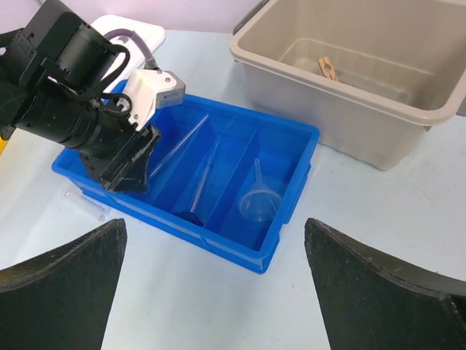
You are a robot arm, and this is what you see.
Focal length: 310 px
**Question:** How far must you still advance to be level with the blue divided tray at (245, 135)? Round it.
**Answer:** 0.30 metres

**Question:** Relative to my fingertips, how far to the side is the blue divided tray at (245, 135)? Round it.
**Answer:** 0.05 metres right

**Question:** Where does the small funnel at (257, 206) sit laterally compared with the fingertips? Round it.
**Answer:** 0.06 metres right

**Question:** Estimate how much forward motion is left before the fingertips draw even with the small funnel at (257, 206). Round it.
**Answer:** 0.18 metres

